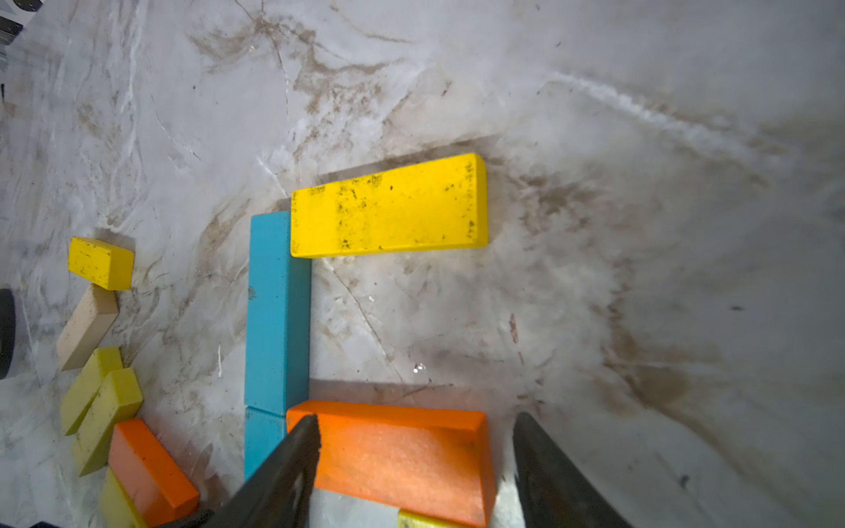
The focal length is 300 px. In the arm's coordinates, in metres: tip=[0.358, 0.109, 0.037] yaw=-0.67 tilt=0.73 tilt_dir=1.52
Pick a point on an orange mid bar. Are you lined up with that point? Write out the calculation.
Orange mid bar: at (403, 457)
Going straight down, the gripper lands at: (430, 420)
Gap right in the picture ≈ -0.011 m
Gap up in the picture ≈ -0.014 m
Picture right, in the arm's axes = (cos(yaw), sin(yaw)) = (cos(-0.67), sin(-0.67)) = (0.784, -0.621)
Picture up, in the arm's axes = (-sin(yaw), cos(yaw)) = (0.621, 0.784)
Move = gap right * picture right + gap up * picture up = -0.011 * (0.784, -0.621) + (-0.014) * (0.621, 0.784) = (-0.017, -0.004) m
New position = tip + move = (0.358, 0.109) + (-0.017, -0.004) = (0.341, 0.105) m
Distance to move = sqrt((-0.017)^2 + (-0.004)^2) = 0.017 m
Lined up (within 0.02 m)? 0.017 < 0.02, so yes
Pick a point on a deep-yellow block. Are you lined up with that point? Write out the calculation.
Deep-yellow block: at (418, 207)
Going straight down, the gripper lands at: (430, 420)
Gap right in the picture ≈ -0.003 m
Gap up in the picture ≈ 0.070 m
Picture right, in the arm's axes = (cos(yaw), sin(yaw)) = (cos(-0.67), sin(-0.67)) = (0.784, -0.621)
Picture up, in the arm's axes = (-sin(yaw), cos(yaw)) = (0.621, 0.784)
Move = gap right * picture right + gap up * picture up = -0.003 * (0.784, -0.621) + 0.070 * (0.621, 0.784) = (0.041, 0.057) m
New position = tip + move = (0.358, 0.109) + (0.041, 0.057) = (0.399, 0.166) m
Distance to move = sqrt(0.041^2 + 0.057^2) = 0.070 m
Lined up (within 0.02 m)? 0.070 >= 0.02, so no
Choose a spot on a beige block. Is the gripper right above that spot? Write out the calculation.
Beige block: at (95, 314)
Going straight down, the gripper lands at: (430, 420)
Gap right in the picture ≈ -0.297 m
Gap up in the picture ≈ 0.025 m
Picture right, in the arm's axes = (cos(yaw), sin(yaw)) = (cos(-0.67), sin(-0.67)) = (0.784, -0.621)
Picture up, in the arm's axes = (-sin(yaw), cos(yaw)) = (0.621, 0.784)
Move = gap right * picture right + gap up * picture up = -0.297 * (0.784, -0.621) + 0.025 * (0.621, 0.784) = (-0.217, 0.204) m
New position = tip + move = (0.358, 0.109) + (-0.217, 0.204) = (0.141, 0.313) m
Distance to move = sqrt((-0.217)^2 + 0.204^2) = 0.298 m
Lined up (within 0.02 m)? 0.298 >= 0.02, so no
